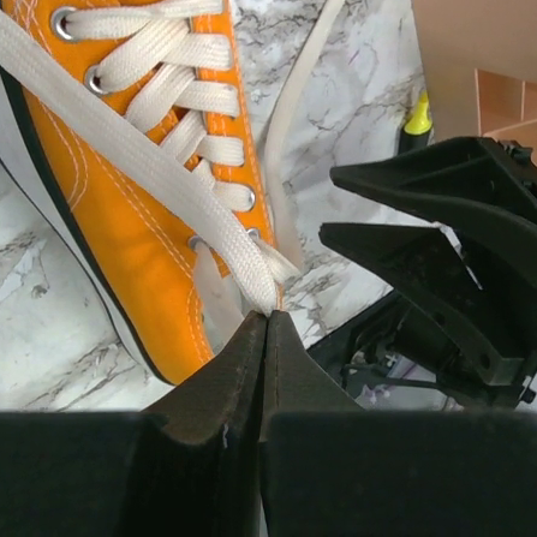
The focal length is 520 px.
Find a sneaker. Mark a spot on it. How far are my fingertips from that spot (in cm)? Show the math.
Where the fingertips would meet: at (269, 320), depth ≈ 14.9 cm
Sneaker: at (85, 47), depth ≈ 14.3 cm
Forward = object depth − fingertip depth = 14.3 − 14.9 = -0.6 cm
Right of the fingertips ≈ -5.0 cm
Down from the fingertips ≈ -7.6 cm
Total distance = √(forward² + right² + down²) = √((-0.6)² + (-5.0)² + (-7.6)²) = 9.1 cm
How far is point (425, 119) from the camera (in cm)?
38.7
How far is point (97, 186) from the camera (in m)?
0.17
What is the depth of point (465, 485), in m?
0.03
